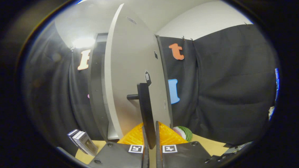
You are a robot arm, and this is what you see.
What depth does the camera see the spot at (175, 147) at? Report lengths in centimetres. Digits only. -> 5.4
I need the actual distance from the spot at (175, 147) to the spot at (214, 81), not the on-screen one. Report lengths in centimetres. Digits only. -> 31.9
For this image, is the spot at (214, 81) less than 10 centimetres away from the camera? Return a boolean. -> False
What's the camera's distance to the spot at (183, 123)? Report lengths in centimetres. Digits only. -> 29.9
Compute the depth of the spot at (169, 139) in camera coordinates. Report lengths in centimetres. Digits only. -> 7.6
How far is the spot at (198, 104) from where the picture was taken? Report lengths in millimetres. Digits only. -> 310
